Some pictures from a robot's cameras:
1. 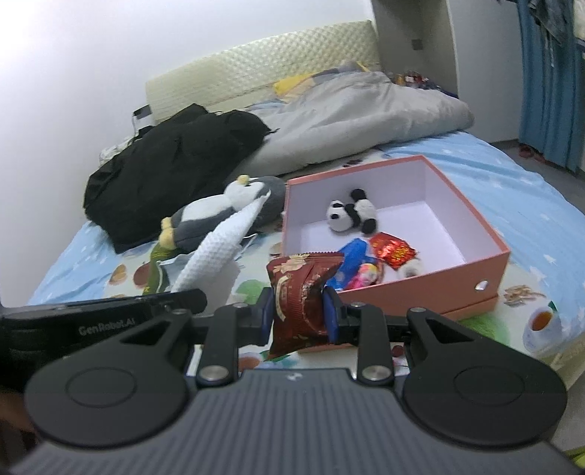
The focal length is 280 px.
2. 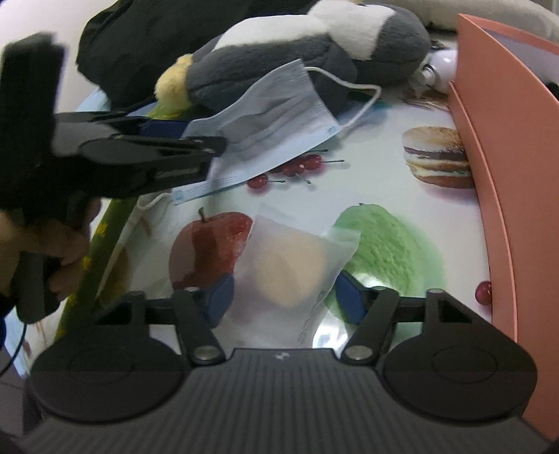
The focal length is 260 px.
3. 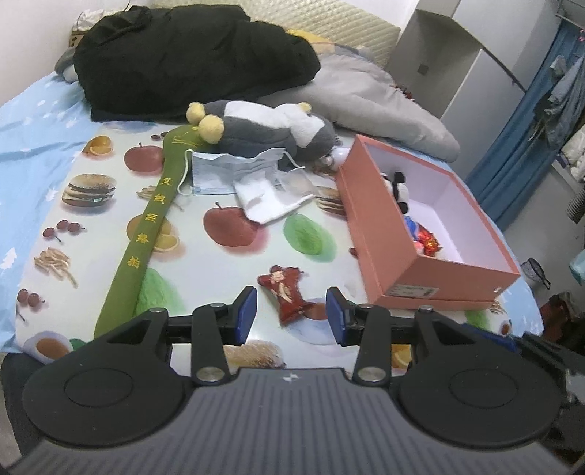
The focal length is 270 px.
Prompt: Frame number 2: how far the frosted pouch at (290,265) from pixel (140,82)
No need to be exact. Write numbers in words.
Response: Forty-four centimetres.

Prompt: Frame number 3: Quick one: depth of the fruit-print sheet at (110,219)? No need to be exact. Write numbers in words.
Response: Thirty-three centimetres.

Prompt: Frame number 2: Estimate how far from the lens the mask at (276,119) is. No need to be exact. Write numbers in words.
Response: Twenty-three centimetres.

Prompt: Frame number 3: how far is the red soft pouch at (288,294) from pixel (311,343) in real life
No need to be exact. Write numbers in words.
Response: Seven centimetres.

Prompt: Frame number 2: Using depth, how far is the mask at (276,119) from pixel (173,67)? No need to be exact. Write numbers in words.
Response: Twelve centimetres.

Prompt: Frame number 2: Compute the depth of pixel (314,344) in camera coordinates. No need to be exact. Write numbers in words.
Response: Fifteen centimetres.

